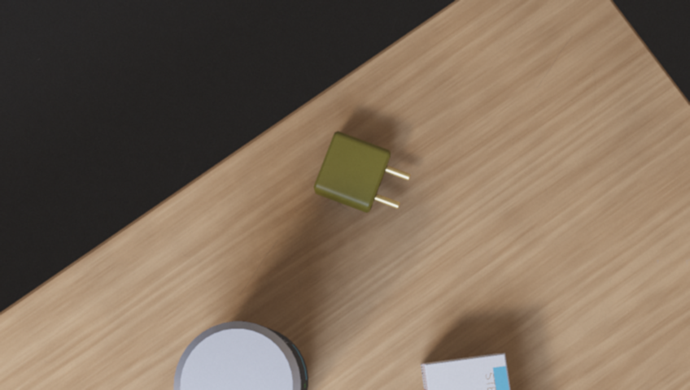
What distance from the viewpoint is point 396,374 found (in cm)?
74.0

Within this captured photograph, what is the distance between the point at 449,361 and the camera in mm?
703

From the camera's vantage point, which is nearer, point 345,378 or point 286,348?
point 286,348

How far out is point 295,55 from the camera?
1656mm

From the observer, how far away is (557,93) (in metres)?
0.764

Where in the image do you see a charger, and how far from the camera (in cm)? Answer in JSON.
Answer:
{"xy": [355, 173], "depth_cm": 73.2}

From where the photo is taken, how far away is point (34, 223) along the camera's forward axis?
1627 millimetres

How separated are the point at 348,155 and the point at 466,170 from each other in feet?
0.258

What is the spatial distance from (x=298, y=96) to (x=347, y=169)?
0.927 m

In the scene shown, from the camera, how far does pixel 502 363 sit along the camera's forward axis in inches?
27.63

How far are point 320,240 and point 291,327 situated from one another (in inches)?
2.24

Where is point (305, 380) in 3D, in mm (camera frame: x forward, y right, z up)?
(689, -23, -107)

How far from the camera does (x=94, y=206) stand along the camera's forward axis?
1629 millimetres

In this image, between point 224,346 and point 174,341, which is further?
point 174,341

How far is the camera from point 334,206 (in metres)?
0.755

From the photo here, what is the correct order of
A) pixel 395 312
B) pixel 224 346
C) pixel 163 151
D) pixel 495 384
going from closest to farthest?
pixel 224 346 < pixel 495 384 < pixel 395 312 < pixel 163 151

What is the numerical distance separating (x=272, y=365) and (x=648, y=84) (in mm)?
315

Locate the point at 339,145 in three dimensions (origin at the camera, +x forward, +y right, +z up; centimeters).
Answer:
(73.4, -0.3, 3.1)
